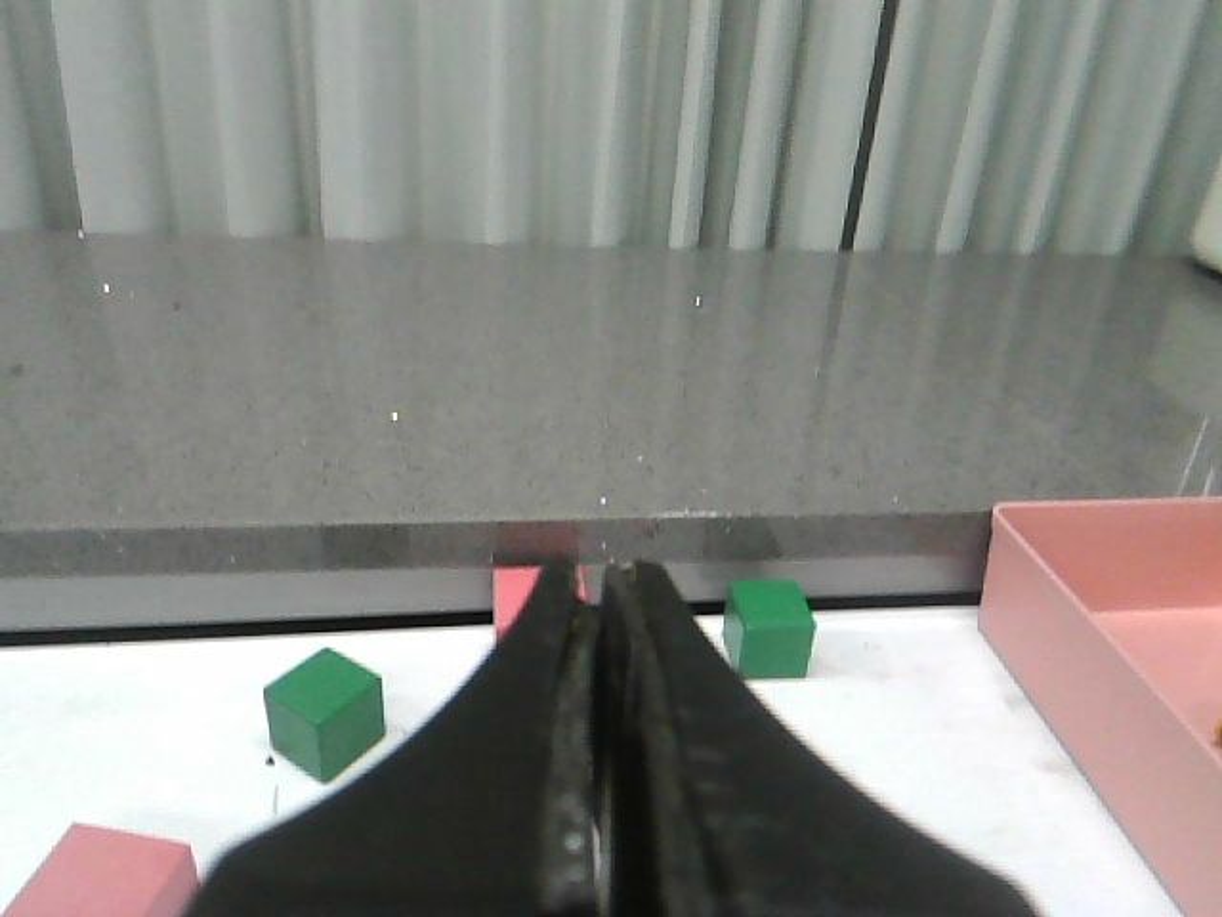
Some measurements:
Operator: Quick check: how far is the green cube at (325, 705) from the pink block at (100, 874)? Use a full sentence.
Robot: The vector from the green cube at (325, 705) to the pink block at (100, 874) has a length of 136 millimeters.
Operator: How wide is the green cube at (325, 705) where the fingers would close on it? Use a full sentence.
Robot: A grasp on the green cube at (325, 705) requires a jaw opening of about 70 millimeters.
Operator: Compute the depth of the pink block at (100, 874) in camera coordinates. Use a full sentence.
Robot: Seen from the camera, the pink block at (100, 874) lies at a depth of 423 millimeters.
